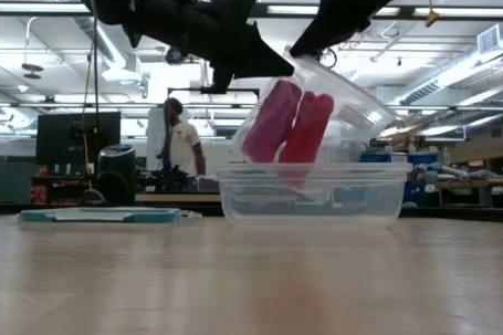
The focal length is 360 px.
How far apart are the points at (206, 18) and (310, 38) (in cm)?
13.1
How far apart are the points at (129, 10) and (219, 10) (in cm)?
12.0
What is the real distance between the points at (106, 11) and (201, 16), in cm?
11.9
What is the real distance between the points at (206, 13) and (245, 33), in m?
0.059
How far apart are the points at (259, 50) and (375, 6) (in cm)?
14.3
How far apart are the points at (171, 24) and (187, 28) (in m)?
0.020
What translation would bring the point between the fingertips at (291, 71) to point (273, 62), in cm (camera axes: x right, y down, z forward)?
-2.5, -0.8, -1.2
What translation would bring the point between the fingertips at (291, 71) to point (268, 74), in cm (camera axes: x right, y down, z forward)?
-3.0, 0.4, 0.0
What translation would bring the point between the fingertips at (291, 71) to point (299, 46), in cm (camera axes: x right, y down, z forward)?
0.7, -2.7, -1.4
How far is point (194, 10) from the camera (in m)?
0.450
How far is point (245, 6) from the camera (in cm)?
38.1
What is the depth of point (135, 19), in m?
0.451
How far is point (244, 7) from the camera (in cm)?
38.0
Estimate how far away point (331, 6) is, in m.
0.418
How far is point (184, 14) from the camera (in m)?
0.445
